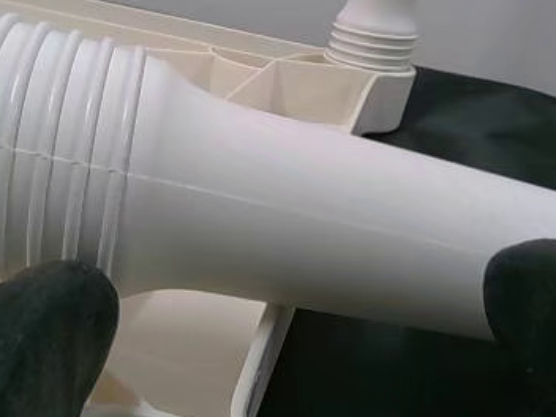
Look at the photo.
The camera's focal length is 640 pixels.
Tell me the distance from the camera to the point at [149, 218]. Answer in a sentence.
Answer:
The camera sees the point at [149, 218] at a depth of 0.109 meters.
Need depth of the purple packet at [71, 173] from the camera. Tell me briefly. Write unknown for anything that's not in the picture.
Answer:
unknown
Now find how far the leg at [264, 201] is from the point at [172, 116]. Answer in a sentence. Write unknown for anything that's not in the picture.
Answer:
The distance separating the point at [172, 116] and the leg at [264, 201] is roughly 0.022 meters.
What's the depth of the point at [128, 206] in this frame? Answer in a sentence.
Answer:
The distance between the lens and the point at [128, 206] is 0.107 meters.
